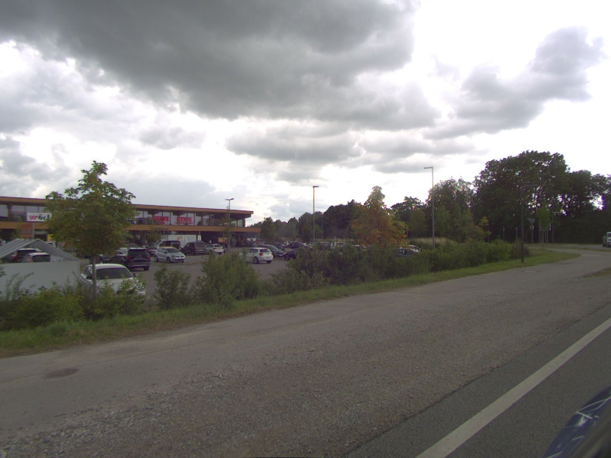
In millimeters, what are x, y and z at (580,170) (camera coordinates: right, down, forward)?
(51462, -10539, 74353)

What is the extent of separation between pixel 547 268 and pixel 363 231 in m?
8.33

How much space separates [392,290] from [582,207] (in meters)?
78.4

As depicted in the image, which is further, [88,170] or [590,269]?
[590,269]

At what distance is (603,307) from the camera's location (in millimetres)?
7683

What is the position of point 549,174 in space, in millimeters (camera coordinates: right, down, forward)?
(41773, -9095, 67726)

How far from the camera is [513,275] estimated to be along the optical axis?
14572 millimetres

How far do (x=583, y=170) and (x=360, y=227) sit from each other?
71.6 metres

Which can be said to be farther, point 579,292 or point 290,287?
point 290,287

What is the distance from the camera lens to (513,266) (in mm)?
18542

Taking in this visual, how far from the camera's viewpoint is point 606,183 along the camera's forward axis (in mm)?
75913

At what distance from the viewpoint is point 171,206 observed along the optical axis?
73.4 m

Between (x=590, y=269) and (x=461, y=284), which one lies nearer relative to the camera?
(x=461, y=284)

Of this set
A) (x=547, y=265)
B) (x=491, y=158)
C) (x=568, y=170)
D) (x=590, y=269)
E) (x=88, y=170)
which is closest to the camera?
(x=88, y=170)

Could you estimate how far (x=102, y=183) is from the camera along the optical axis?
1123cm

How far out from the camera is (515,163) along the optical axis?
7105 centimetres

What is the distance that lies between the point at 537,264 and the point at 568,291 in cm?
1061

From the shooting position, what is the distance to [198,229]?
7083cm

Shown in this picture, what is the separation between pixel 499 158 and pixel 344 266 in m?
69.7

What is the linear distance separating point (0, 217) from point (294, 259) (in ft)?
201

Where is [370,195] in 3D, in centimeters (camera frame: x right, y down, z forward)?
(351, -177, 2089)

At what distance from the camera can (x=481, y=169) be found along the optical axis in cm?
7588

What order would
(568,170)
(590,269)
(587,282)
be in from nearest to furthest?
(587,282) < (590,269) < (568,170)
